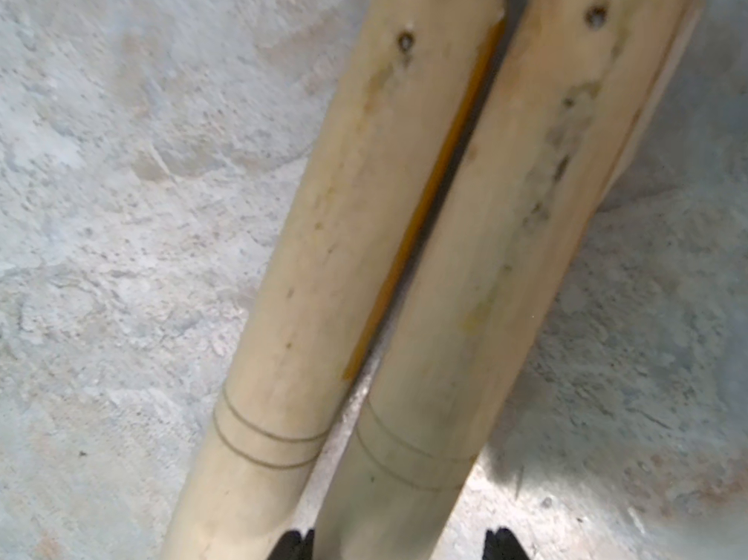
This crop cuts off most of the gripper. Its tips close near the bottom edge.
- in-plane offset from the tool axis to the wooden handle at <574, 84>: Right: 1.0 inches, then up: 3.1 inches.
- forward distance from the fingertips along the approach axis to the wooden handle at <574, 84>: 0.4 inches.
